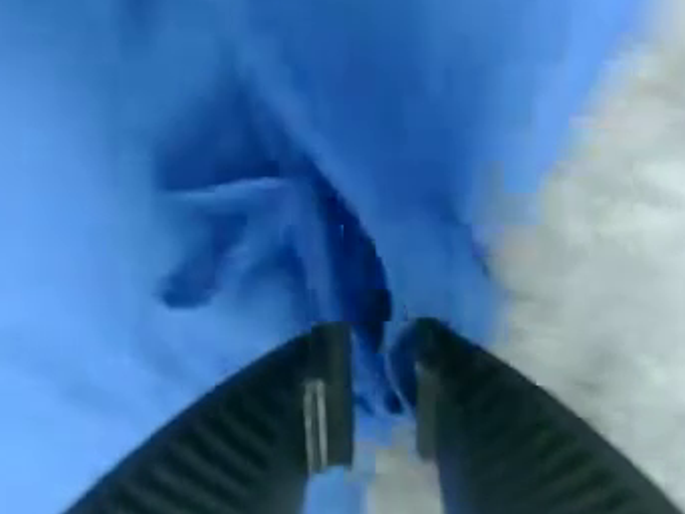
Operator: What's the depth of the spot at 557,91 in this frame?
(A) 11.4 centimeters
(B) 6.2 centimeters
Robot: A
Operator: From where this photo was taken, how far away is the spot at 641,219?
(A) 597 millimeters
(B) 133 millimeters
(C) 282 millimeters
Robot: B
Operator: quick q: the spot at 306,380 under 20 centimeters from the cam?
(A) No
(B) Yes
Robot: B
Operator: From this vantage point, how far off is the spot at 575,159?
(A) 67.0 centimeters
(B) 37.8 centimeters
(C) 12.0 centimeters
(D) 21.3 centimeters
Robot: C
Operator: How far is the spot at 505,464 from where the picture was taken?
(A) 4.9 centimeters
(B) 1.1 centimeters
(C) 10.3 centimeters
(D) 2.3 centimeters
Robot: C
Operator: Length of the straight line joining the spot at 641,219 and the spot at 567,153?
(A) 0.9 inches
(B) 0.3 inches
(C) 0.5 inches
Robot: A
